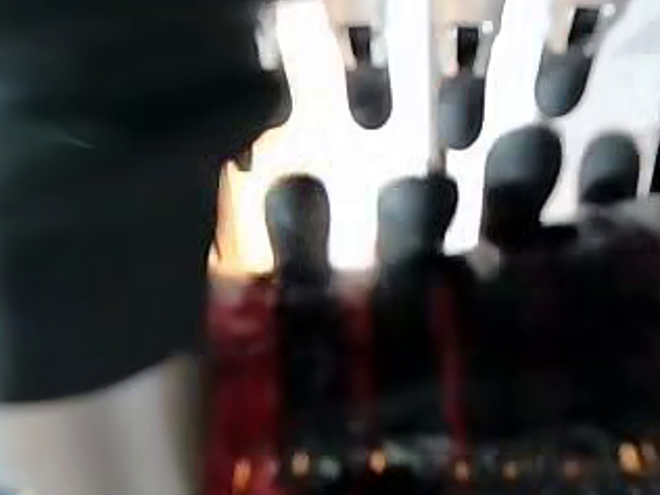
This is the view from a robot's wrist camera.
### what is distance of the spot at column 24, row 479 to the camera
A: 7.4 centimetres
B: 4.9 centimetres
A

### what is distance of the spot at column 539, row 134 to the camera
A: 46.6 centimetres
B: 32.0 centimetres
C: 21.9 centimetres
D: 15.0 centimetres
D

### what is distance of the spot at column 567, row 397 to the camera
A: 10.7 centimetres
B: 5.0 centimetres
A

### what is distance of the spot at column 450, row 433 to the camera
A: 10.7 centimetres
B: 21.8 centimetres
A

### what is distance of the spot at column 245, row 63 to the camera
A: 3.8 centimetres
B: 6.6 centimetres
B

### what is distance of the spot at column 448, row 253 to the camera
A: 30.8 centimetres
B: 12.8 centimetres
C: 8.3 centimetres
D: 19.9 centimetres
B

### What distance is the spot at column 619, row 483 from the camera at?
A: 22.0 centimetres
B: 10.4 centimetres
B

